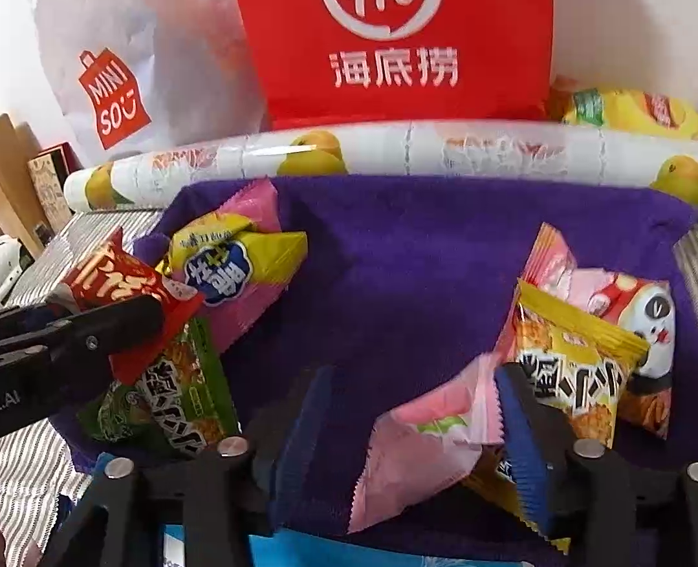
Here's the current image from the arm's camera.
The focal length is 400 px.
Looking at this photo, would you say the panda packet at (651, 327) is nearer to the camera than the red packet at (118, 282)? Write 1 for yes and 0 for no.
1
Looking at this photo, would you say the surface at (180, 77) is nearer to the camera than the fruit-patterned roll at (468, 158)? Write 1 for yes and 0 for no.
0
Looking at this photo, would you say the white plastic bag at (124, 42) is nearer to the camera than the yellow packet at (578, 379)? Write 1 for yes and 0 for no.
0
Looking at this photo, would you say the purple towel at (422, 268) is nearer to the camera than the pink packet at (435, 436)? Write 1 for yes and 0 for no.
0
Looking at this photo, would you say the surface at (180, 301) is nearer to the camera than the surface at (613, 485)? Write 1 for yes and 0 for no.
0
Looking at this photo, would you say the surface at (610, 11) is nearer to the camera than the surface at (695, 350)? Write 1 for yes and 0 for no.
0
Let me know the depth of the surface at (341, 64). Give it in cm.
Around 26.0 centimeters
